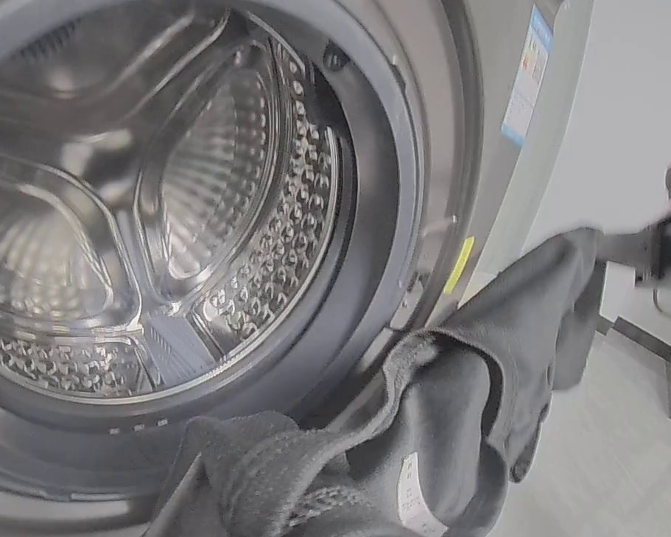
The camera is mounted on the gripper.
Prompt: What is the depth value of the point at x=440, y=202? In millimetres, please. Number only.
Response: 300

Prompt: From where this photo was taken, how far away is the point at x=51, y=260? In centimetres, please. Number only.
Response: 37.4

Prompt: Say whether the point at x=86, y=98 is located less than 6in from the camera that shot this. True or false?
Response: false

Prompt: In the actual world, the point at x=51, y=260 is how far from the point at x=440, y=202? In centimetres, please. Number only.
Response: 42.7

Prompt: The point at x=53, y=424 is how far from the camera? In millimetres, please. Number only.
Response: 212

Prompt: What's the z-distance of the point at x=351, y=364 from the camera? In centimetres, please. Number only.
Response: 31.6

